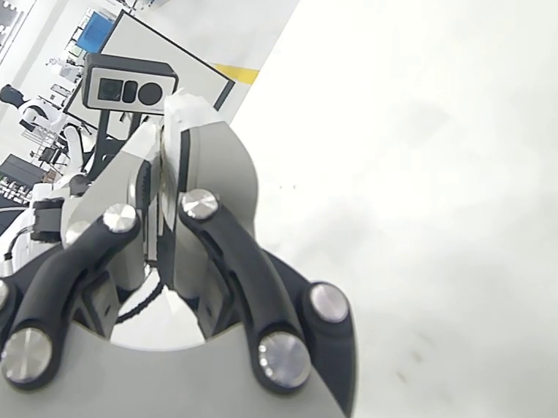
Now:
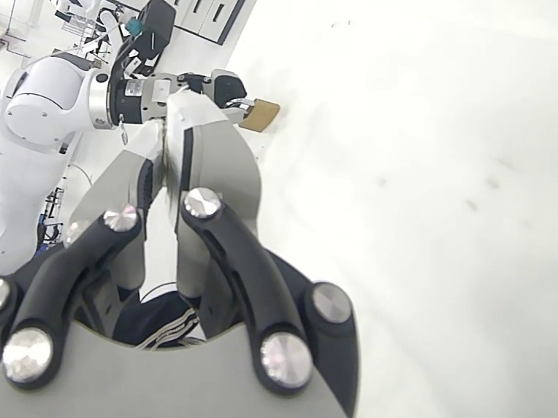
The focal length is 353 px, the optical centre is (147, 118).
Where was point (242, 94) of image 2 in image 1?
hidden
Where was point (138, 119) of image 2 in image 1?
hidden
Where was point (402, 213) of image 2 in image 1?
hidden
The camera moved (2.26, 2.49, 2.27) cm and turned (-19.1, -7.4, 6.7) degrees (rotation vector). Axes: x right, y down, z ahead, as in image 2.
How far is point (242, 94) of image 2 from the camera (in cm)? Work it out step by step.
Match in image 1: hidden, so can't triangulate
Depth by eye ≈ 41.9 cm
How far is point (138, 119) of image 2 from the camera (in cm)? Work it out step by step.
Match in image 1: hidden, so can't triangulate
Depth by eye ≈ 41.1 cm
